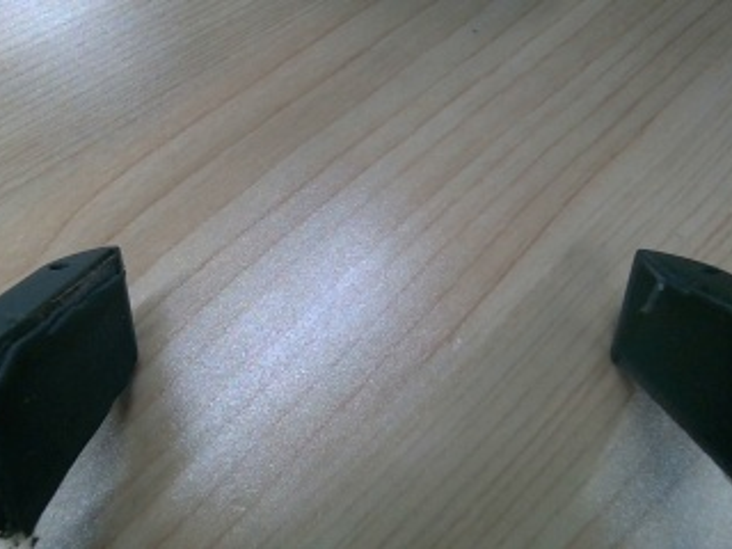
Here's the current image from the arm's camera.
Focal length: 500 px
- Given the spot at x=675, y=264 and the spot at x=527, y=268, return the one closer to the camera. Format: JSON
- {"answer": "spot at x=675, y=264"}
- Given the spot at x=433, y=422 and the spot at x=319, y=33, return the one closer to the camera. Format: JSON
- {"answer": "spot at x=433, y=422"}
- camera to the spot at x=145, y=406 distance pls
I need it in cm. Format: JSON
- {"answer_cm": 9.1}
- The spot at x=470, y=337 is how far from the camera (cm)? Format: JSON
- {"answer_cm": 10.0}
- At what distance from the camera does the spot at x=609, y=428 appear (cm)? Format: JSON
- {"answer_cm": 9.4}
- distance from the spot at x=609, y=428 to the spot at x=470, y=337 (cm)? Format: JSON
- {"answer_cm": 3.0}
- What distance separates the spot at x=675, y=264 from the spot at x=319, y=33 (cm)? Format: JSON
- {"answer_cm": 10.0}
